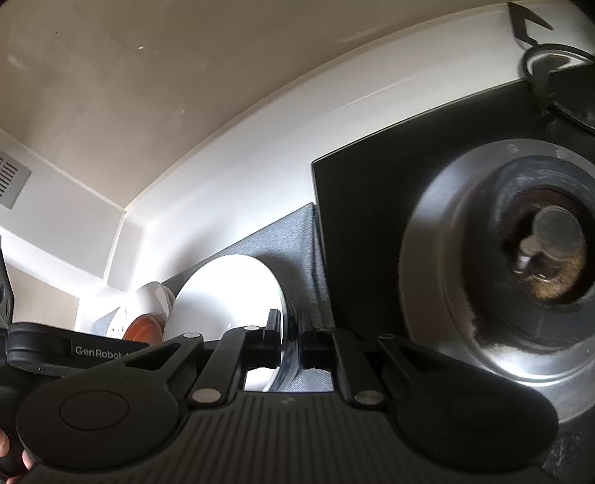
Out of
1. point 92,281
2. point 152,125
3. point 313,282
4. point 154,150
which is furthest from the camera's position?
point 92,281

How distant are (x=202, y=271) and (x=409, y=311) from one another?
14.9 centimetres

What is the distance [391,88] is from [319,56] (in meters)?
0.090

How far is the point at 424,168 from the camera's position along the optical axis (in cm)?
20.3

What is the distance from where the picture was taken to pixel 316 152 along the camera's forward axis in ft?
0.948

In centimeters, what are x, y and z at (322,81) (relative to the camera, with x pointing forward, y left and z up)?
(27.2, -3.7, 19.2)

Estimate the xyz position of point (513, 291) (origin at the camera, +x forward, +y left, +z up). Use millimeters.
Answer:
(105, -112, -20)

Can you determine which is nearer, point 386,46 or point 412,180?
point 412,180

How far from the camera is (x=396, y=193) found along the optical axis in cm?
21.0

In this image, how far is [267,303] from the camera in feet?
0.594

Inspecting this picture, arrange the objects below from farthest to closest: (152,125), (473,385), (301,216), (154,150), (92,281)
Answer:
(92,281) → (154,150) → (152,125) → (301,216) → (473,385)

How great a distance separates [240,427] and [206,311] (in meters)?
0.167

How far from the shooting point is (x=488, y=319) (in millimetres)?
123

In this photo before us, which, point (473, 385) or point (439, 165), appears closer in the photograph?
point (473, 385)

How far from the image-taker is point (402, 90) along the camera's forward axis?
0.830 ft

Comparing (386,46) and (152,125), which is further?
(152,125)

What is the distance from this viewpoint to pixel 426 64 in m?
0.237

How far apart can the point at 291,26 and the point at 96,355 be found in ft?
1.079

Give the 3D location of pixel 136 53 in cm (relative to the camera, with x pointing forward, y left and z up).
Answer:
(22.2, 17.8, 22.9)

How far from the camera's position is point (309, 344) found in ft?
0.322

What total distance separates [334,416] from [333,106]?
1.064 ft

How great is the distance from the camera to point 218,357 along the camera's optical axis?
0.245 ft

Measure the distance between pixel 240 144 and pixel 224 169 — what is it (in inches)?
1.98
